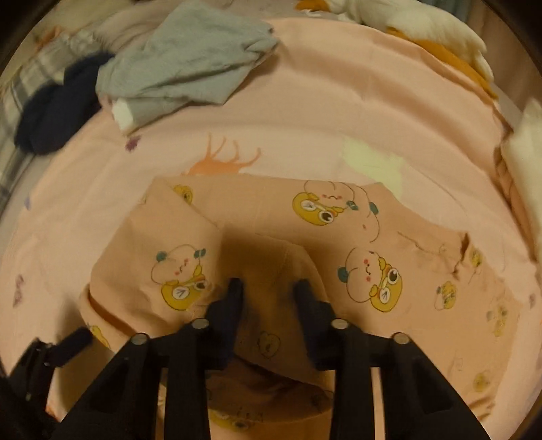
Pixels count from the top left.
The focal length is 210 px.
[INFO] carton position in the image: Can't see any carton
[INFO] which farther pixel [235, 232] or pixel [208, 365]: Pixel [235, 232]
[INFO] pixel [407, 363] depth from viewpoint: 2 inches
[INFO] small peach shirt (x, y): [338, 244]
